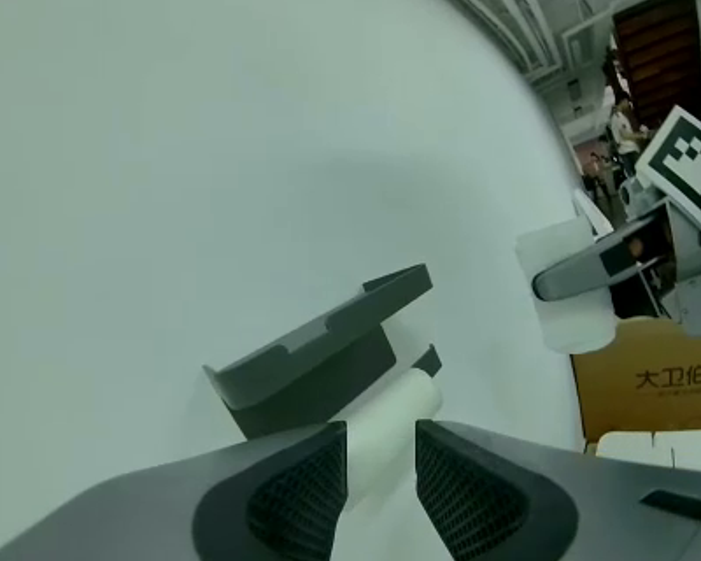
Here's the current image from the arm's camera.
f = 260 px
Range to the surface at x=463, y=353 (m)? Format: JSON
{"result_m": 0.372}
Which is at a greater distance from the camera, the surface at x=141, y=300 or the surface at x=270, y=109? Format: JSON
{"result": "surface at x=270, y=109"}
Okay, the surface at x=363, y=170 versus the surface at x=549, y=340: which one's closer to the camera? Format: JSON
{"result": "surface at x=549, y=340"}
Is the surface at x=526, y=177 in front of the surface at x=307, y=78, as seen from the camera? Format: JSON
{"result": false}
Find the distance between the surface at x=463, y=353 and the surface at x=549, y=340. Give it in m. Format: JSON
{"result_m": 0.192}
